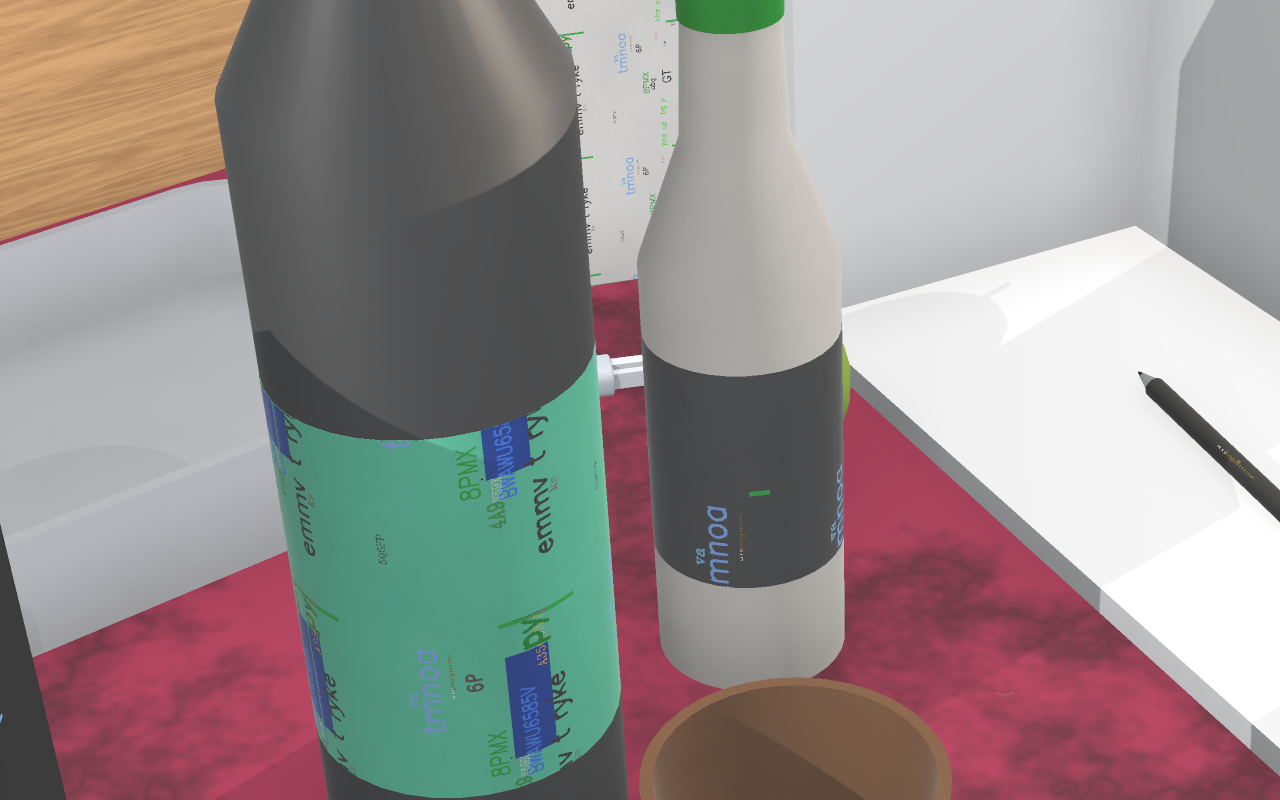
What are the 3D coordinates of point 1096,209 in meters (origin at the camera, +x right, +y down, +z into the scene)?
(0.187, -0.078, 0.939)

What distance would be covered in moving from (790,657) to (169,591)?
0.216m

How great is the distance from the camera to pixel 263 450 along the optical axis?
2.547 ft

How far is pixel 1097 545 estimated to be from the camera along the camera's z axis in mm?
760

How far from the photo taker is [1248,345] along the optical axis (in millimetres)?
865

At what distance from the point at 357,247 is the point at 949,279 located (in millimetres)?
429

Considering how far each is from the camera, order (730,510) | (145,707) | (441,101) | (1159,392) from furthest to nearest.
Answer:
(1159,392) > (145,707) > (730,510) > (441,101)

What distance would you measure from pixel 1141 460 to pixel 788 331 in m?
0.202

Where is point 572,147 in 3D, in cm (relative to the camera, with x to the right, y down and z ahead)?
(-1.6, -6.2, 56.0)

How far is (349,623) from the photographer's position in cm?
60.2

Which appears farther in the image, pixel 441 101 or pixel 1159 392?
pixel 1159 392

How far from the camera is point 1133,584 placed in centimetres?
74.1

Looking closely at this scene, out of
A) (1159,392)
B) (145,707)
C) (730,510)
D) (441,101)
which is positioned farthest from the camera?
(1159,392)

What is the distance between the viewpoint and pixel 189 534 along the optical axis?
77.2cm

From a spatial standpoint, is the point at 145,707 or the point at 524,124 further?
the point at 145,707

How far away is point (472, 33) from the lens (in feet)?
1.737

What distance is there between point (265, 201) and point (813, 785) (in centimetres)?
19.1

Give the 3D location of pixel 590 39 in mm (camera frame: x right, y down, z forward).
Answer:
(-19, -141, 897)

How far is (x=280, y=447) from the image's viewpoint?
59.0 centimetres

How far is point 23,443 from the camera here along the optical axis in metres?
0.865

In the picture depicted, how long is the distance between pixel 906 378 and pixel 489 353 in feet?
1.083

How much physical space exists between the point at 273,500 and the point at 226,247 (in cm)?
21.1
